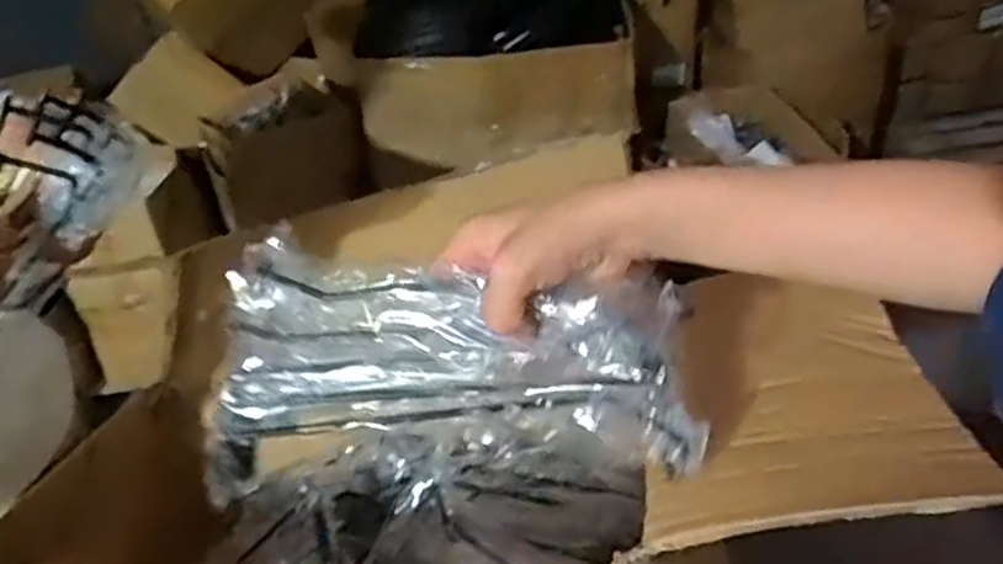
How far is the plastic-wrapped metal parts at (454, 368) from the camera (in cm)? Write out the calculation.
Opposite edges: (210, 458), (710, 430)
Real span ≈ 29.5 cm
Span in the image = √((710 - 210)² + (458 - 430)²) = 501 px
Focal length ≈ 820 px
Depth = focal length × real span / span in the image = 820 × 29.5 / 501 = 48.3 cm
